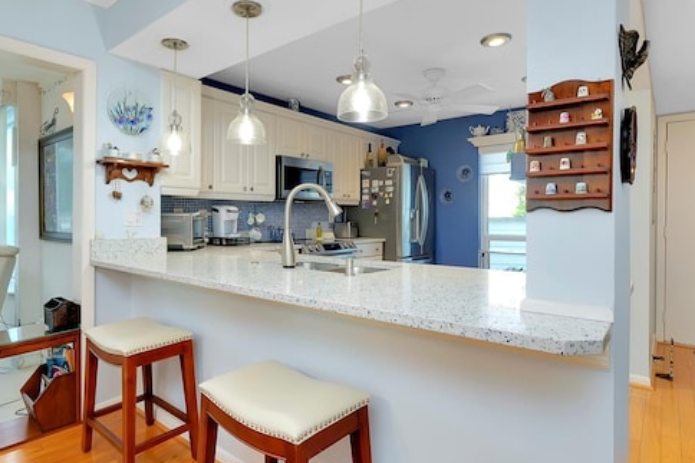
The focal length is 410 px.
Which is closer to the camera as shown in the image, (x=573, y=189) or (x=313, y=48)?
(x=573, y=189)

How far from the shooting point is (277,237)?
4496mm

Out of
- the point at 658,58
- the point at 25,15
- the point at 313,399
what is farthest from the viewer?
the point at 658,58

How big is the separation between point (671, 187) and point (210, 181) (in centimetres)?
440

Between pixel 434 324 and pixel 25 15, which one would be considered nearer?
pixel 434 324

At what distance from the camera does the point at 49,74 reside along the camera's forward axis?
3.00 metres

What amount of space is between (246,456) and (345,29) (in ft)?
8.28

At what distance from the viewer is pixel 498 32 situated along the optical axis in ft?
9.07

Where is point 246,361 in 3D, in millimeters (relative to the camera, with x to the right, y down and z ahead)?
(-466, 590, 1871)

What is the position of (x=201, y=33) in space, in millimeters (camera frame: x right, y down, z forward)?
(-787, -1059, 2149)

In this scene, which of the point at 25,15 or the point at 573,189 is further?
the point at 25,15

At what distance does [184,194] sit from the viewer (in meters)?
3.04

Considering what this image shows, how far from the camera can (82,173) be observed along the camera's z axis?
2.32 m

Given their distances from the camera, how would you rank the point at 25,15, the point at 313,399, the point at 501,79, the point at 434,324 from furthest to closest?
1. the point at 501,79
2. the point at 25,15
3. the point at 313,399
4. the point at 434,324

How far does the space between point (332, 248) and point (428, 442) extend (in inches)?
113

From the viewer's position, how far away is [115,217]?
2.49 metres

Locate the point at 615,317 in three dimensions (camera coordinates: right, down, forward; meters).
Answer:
(0.68, 0.22, 1.13)

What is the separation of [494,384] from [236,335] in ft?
3.80

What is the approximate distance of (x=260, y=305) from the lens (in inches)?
71.5

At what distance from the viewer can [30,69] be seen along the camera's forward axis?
2.93 m

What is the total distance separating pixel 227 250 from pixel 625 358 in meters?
2.61

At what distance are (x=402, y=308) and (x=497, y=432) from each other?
0.47 meters

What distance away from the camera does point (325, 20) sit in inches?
79.6
